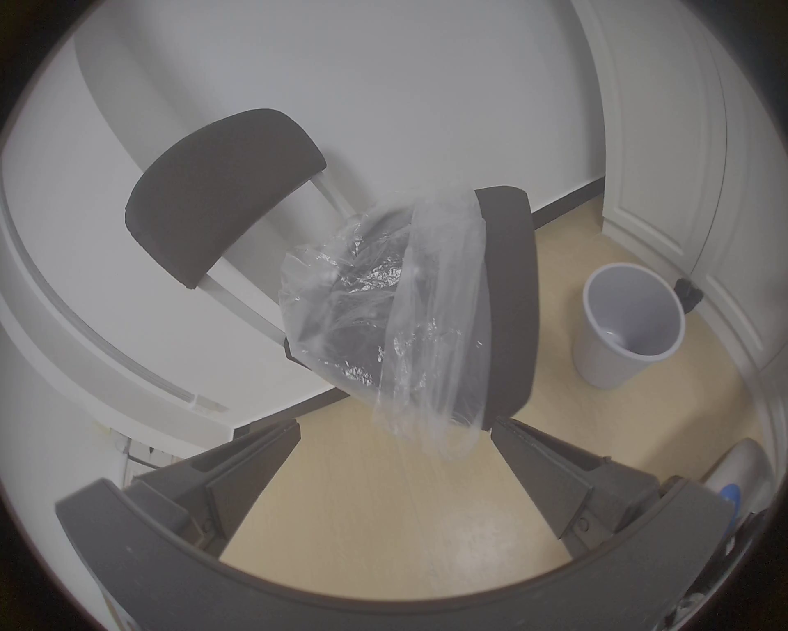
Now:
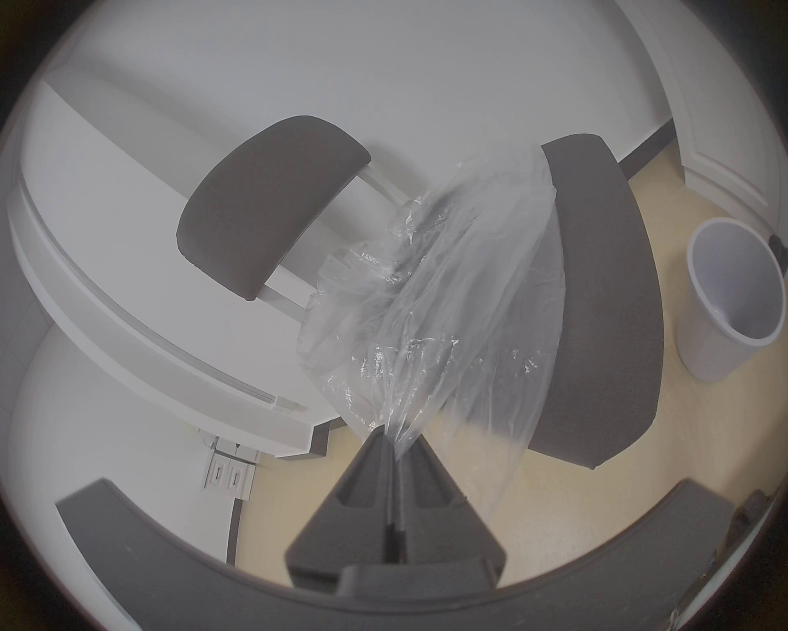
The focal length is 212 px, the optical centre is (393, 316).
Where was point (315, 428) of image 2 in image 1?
[236, 430]
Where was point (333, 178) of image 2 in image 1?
[288, 179]
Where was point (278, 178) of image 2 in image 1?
[237, 169]
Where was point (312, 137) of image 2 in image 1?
[277, 134]
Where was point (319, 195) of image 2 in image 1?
[272, 193]
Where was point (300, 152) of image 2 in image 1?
[263, 147]
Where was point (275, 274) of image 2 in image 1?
[217, 265]
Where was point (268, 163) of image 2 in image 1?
[230, 151]
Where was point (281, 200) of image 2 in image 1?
[236, 191]
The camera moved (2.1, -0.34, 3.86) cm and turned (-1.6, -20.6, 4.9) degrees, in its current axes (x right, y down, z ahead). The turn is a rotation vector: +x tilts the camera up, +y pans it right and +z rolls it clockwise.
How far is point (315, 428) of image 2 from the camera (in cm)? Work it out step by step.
Same point in image 1: (236, 430)
Lens distortion: too large to triangulate
Estimated depth ≈ 99.0 cm
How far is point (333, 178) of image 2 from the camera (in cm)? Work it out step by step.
Same point in image 1: (288, 179)
Lens distortion: too large to triangulate
Estimated depth ≈ 34.9 cm
